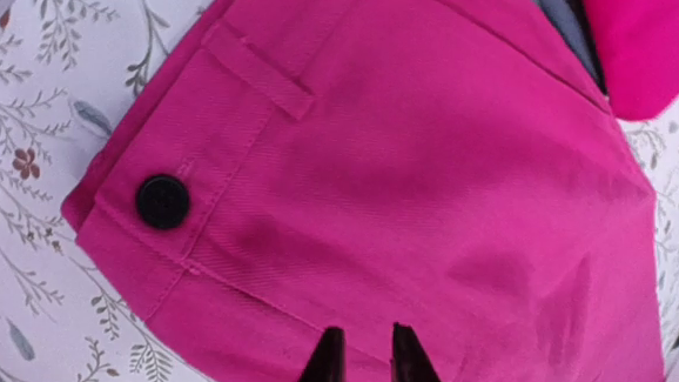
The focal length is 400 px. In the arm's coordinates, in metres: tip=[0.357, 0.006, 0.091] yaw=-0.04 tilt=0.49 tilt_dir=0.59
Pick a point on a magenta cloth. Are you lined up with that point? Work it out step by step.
Magenta cloth: pixel (395, 148)
Spot straight below the gripper: (300, 242)
Gap right in the image ≈ 0.045 m
Gap up in the image ≈ 0.034 m
Image right, in the arm's axes = (cos(yaw), sin(yaw)) = (cos(-0.04), sin(-0.04)) = (0.999, -0.040)
Image up, in the arm's axes = (-sin(yaw), cos(yaw)) = (0.040, 0.999)
Move = gap right · image right + gap up · image up = 0.045 · (0.999, -0.040) + 0.034 · (0.040, 0.999) = (0.046, 0.032) m
New position = tip + move = (0.357, 0.006) + (0.046, 0.032) = (0.403, 0.038) m
Distance to move = √(0.046² + 0.032²) = 0.056 m
Lined up (within 0.02 m)? 0.056 ≥ 0.02, so no
